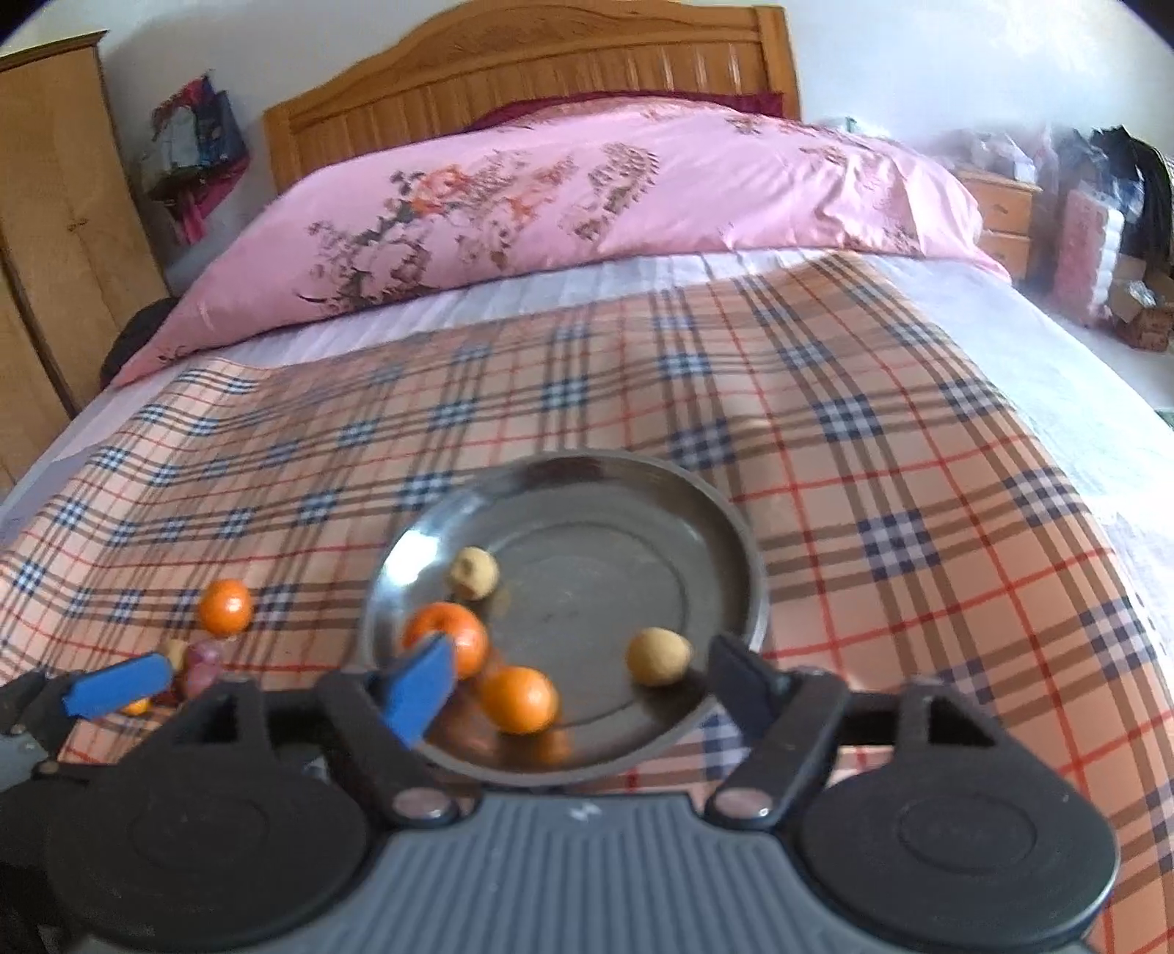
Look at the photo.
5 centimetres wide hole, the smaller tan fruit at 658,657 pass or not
yes
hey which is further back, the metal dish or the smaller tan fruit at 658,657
That would be the metal dish.
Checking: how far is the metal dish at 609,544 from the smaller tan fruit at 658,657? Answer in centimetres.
That's roughly 10 centimetres.
